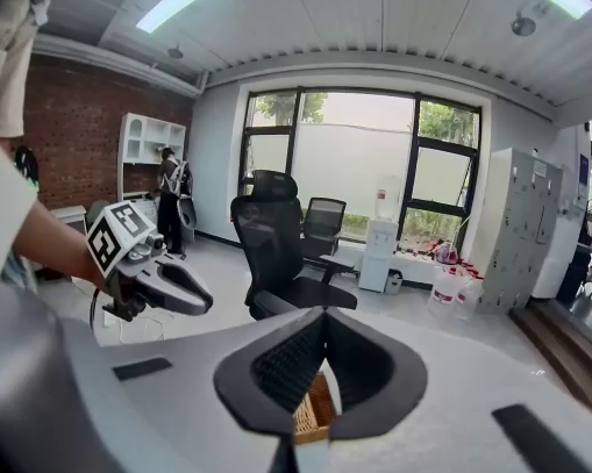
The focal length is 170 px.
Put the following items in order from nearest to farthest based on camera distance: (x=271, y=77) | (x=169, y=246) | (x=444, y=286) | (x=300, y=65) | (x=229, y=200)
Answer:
(x=444, y=286)
(x=300, y=65)
(x=271, y=77)
(x=169, y=246)
(x=229, y=200)

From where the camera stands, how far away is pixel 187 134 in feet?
9.358

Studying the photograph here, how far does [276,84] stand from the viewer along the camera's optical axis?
84.65 inches

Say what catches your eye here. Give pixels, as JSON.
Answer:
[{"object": "brick wall", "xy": [62, 121]}]

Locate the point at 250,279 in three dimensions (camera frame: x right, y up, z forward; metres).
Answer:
(-0.544, -0.512, 2.095)

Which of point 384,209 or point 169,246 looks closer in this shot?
point 384,209

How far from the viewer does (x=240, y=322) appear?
4.764 feet

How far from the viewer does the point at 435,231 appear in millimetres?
1981

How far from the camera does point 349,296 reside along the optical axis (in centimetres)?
105.1

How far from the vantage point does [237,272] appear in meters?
2.220

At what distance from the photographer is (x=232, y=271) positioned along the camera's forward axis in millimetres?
2229

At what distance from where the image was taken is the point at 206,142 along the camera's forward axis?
2.756m

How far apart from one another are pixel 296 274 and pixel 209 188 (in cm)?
250.6

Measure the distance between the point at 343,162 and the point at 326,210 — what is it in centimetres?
78.8

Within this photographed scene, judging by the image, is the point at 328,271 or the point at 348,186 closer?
the point at 328,271

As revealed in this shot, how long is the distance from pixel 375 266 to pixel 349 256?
0.430m

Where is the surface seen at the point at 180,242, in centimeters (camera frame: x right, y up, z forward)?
(-172.6, -10.6, 247.9)

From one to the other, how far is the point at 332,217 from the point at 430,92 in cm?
217.1
